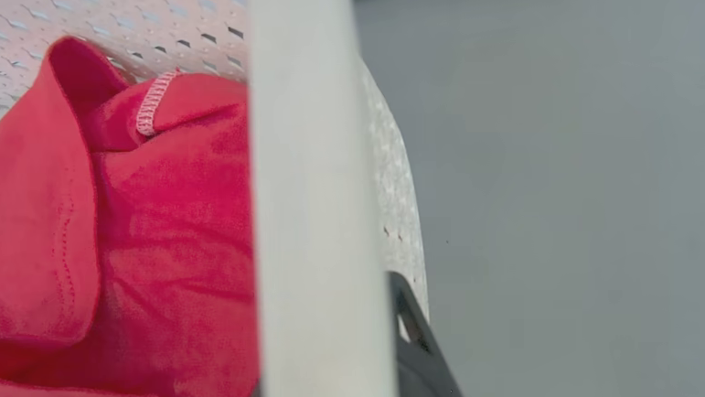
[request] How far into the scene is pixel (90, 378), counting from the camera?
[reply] 14.7 cm
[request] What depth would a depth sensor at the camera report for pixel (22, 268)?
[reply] 15.3 cm
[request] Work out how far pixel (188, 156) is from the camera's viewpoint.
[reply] 15.0 cm
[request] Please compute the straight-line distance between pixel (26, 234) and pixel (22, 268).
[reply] 1.2 cm
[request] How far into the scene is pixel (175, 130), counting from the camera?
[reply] 15.2 cm
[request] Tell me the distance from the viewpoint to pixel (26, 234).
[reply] 15.5 cm
